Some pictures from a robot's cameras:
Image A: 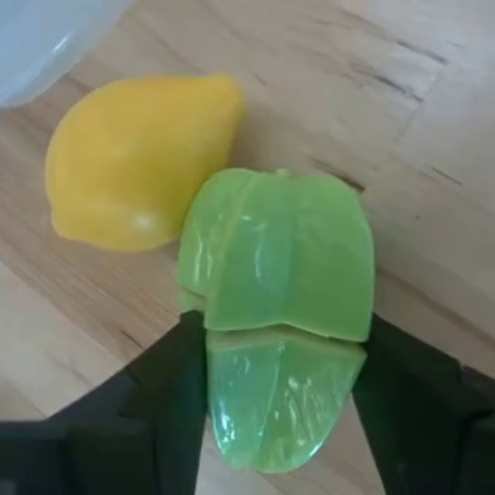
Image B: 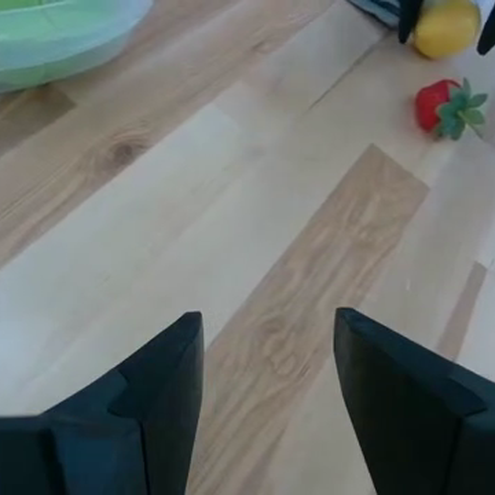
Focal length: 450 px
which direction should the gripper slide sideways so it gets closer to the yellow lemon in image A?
left
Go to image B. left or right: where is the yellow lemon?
right
